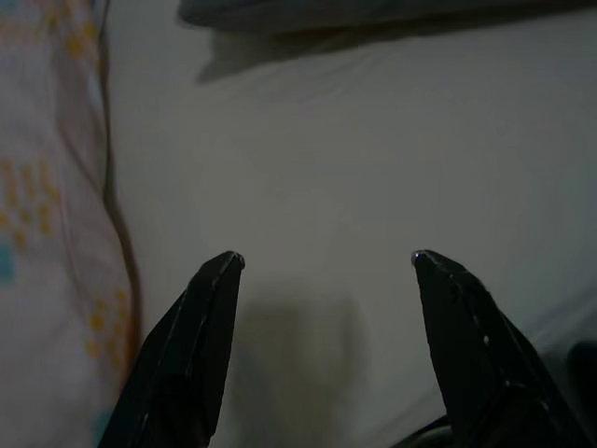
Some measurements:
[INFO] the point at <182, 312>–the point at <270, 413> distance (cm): 20.6
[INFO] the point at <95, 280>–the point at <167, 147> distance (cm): 13.9
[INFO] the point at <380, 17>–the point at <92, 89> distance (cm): 26.0
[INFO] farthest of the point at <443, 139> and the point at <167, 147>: point at <167, 147>
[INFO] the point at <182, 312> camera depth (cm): 7.9
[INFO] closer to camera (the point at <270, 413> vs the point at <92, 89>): point at <270, 413>
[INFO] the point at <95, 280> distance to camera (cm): 26.0
